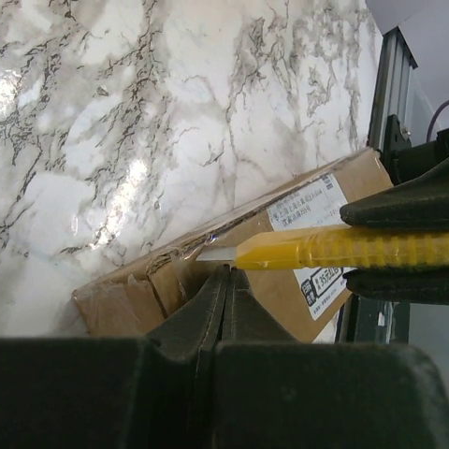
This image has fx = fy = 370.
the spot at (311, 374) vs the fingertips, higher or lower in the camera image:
lower
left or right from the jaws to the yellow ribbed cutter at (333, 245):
right
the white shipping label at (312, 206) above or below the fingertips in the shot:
above
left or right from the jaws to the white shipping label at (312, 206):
right
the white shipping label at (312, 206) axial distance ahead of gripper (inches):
2.5
